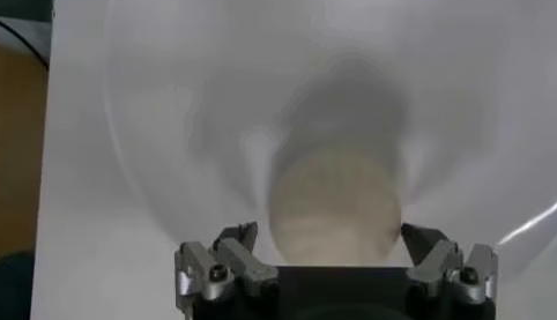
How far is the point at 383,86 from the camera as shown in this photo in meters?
0.242

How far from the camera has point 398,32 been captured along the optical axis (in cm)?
23.8

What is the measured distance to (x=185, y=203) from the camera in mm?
248

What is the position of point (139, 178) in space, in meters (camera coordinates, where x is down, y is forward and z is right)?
(0.011, 0.243, -0.085)

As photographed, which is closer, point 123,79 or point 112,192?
point 123,79

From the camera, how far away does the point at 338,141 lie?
0.248m

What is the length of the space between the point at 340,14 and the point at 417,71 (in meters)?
0.063

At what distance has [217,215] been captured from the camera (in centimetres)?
25.2

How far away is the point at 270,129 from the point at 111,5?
11.8 cm

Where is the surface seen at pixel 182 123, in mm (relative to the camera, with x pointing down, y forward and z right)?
(-24, 244, -60)

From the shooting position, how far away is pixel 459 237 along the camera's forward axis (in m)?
0.248

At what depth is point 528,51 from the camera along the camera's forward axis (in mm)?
232

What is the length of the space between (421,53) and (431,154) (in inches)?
2.64

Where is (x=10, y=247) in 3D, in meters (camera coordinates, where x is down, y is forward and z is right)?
(0.227, 1.060, -0.694)

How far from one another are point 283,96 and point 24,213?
3.456 ft

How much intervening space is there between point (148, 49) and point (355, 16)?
13.1cm

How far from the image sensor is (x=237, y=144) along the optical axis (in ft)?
0.821

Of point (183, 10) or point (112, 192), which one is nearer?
point (183, 10)

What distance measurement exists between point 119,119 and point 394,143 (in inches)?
6.83

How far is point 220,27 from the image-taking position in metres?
0.239
